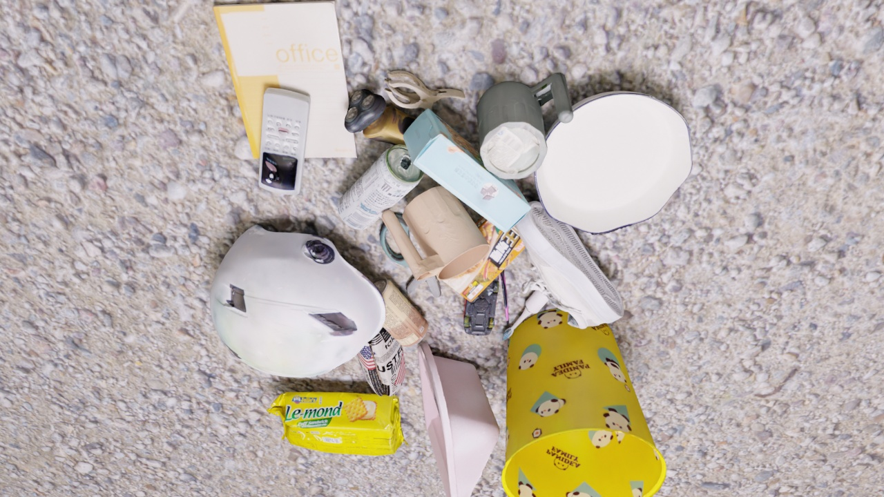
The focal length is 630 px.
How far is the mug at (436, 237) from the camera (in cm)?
85.0
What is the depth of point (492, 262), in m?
0.905
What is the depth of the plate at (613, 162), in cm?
82.5
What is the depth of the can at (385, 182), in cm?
83.6
